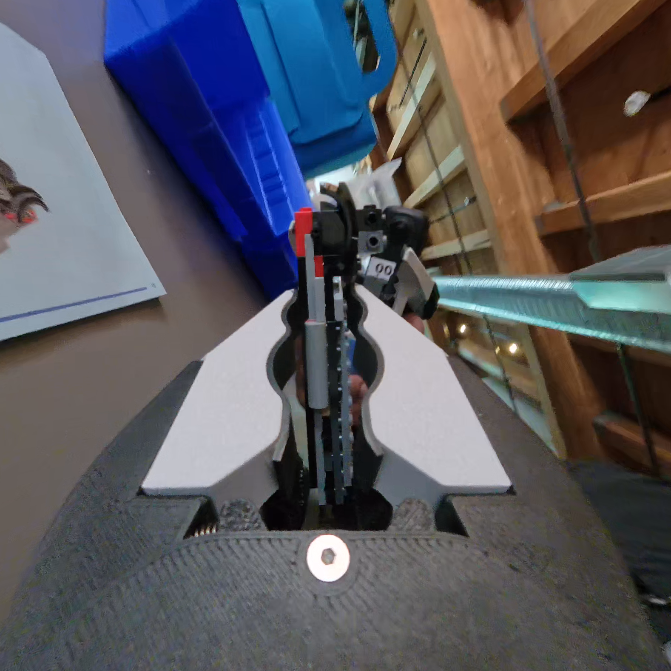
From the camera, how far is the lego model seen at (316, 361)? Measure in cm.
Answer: 12.2 cm
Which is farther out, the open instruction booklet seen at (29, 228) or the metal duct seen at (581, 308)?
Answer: The metal duct
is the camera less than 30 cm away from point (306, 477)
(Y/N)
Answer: Y
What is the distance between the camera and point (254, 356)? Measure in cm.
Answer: 9.5 cm
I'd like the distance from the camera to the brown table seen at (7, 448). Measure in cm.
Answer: 8.8 cm
